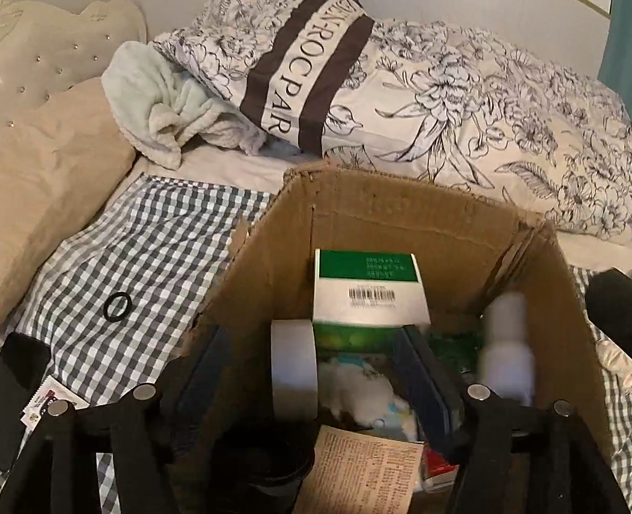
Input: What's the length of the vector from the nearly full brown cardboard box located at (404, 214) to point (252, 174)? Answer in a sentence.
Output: The distance from the nearly full brown cardboard box located at (404, 214) to point (252, 174) is 337 mm.
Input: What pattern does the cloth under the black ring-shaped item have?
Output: It has a black and white checkered pattern.
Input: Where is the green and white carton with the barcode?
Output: It is inside the open cardboard box.
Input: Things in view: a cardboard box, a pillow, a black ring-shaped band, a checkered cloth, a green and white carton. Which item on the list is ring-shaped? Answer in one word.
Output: Band
